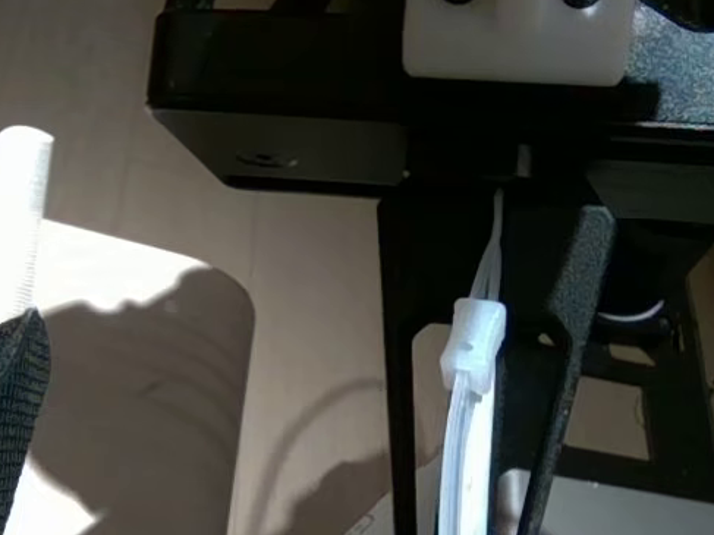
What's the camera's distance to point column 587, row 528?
502 mm
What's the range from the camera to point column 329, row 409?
1282 mm
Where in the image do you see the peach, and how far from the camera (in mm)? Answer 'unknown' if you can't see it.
unknown
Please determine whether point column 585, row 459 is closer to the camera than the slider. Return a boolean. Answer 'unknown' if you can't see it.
false
